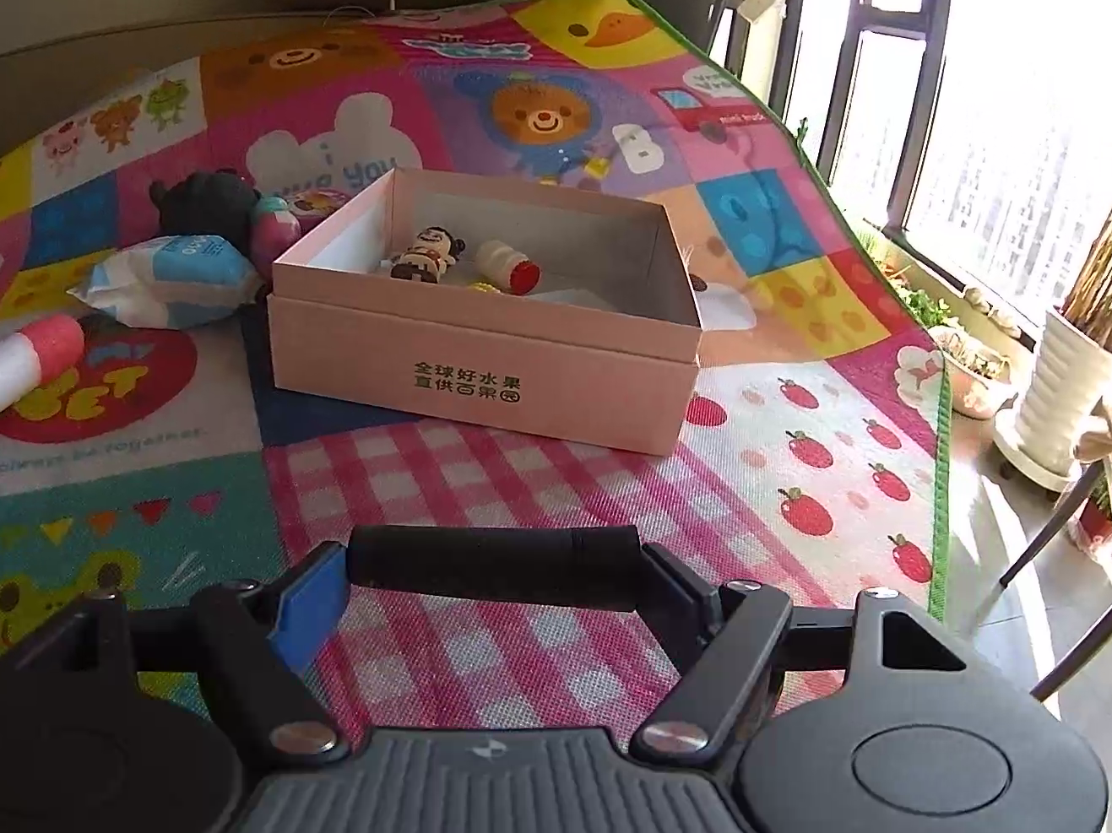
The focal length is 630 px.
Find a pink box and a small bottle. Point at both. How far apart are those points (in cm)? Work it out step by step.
Pink box: pixel (589, 358), depth ~ 26.9 cm
Small bottle: pixel (505, 267), depth ~ 41.4 cm
Offset across the image ~ 7.9 cm
Depth offset = 41.4 - 26.9 = 14.5 cm
Distance = sqrt(offset across the image**2 + depth offset**2) = sqrt(7.9**2 + 14.5**2) = 16.5 cm
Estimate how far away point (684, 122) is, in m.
0.523
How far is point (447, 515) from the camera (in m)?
0.250
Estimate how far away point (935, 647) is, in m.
0.066
